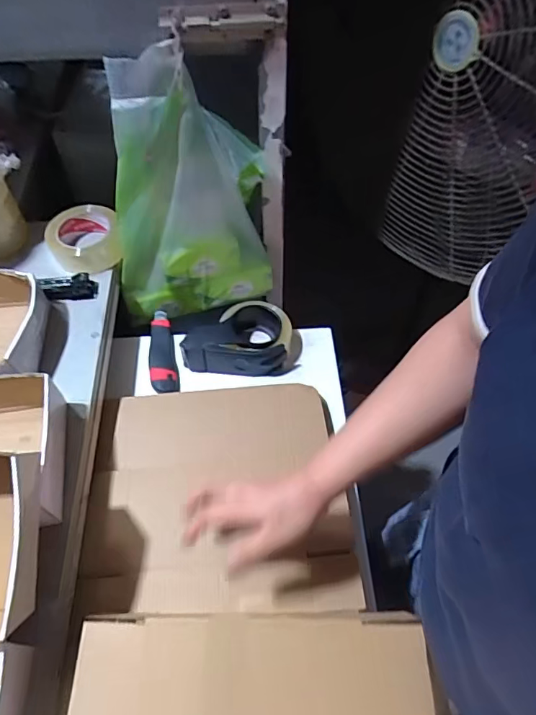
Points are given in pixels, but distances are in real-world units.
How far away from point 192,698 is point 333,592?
0.596 ft

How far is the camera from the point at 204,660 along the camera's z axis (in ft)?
1.490

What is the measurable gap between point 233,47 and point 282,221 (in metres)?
0.298

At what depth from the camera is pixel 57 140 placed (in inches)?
31.87

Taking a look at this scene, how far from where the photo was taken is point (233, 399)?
2.213ft

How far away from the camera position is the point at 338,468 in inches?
17.86

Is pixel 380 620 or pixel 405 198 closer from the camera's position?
pixel 380 620

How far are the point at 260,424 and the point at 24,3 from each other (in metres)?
0.557

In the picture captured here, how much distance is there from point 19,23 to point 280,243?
19.30 inches

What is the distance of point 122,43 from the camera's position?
0.616 metres

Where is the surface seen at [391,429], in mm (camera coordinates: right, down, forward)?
(113, 66, 445)

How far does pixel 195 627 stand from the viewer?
0.470 meters

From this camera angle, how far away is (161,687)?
0.437 meters

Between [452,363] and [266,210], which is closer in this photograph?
[452,363]

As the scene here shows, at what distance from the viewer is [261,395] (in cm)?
67.8

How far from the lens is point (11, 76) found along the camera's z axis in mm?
936

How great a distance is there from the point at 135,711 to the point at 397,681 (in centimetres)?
23.5

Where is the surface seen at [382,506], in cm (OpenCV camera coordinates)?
(17.9, 23.3, 75.9)

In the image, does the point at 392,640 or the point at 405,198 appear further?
the point at 405,198

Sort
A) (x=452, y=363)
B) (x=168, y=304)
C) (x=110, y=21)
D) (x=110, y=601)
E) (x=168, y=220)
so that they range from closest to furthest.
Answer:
1. (x=452, y=363)
2. (x=110, y=601)
3. (x=110, y=21)
4. (x=168, y=220)
5. (x=168, y=304)

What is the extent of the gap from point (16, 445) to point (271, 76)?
567 millimetres

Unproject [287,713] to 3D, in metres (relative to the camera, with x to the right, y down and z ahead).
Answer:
(0.018, 0.320, 0.436)

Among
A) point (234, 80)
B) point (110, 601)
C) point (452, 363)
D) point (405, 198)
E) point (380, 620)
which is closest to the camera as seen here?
point (452, 363)
